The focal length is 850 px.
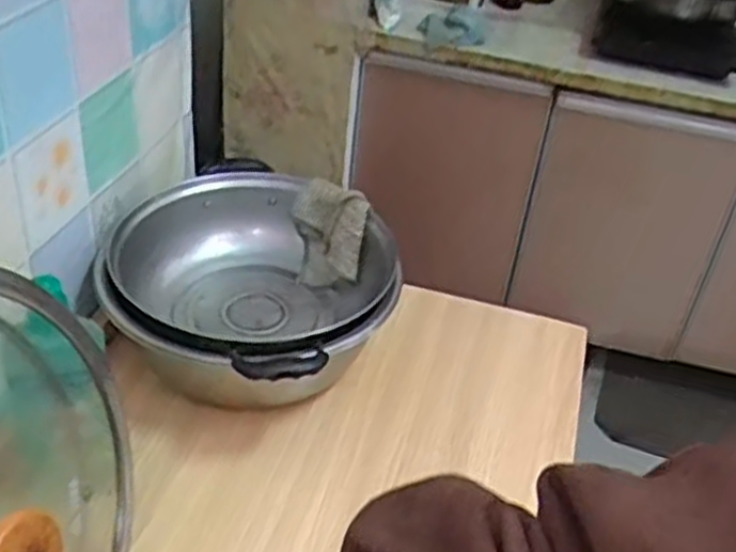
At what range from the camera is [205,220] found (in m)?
0.887

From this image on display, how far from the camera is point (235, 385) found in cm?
78.2

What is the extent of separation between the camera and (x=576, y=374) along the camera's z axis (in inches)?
35.14

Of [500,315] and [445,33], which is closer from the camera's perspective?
[500,315]

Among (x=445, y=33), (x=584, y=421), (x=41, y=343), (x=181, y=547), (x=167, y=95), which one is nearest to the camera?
(x=41, y=343)

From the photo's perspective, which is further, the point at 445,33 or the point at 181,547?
the point at 445,33

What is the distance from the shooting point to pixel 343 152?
5.562 feet

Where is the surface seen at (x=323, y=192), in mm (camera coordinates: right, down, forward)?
(-47, -86, 882)

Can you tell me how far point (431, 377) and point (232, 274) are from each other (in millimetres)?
233

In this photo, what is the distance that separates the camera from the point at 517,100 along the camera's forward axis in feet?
5.523

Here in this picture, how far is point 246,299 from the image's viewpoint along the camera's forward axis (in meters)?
0.866

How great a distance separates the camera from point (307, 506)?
2.313 ft

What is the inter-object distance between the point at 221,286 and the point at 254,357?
20.4cm

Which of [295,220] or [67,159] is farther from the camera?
[295,220]

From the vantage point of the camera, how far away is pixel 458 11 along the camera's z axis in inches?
64.35

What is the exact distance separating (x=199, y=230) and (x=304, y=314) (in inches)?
5.69

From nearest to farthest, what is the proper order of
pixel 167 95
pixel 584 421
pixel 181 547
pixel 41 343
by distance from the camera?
pixel 41 343 → pixel 181 547 → pixel 167 95 → pixel 584 421

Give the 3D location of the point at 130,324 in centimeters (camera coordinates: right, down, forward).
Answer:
(-20.1, 4.1, 72.0)

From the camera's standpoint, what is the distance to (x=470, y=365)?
899mm

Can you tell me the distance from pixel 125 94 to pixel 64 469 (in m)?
0.355

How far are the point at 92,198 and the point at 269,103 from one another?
3.204 ft

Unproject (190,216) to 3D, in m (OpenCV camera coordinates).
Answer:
(-0.183, -0.062, 0.879)

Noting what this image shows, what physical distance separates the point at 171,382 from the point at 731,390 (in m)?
1.479
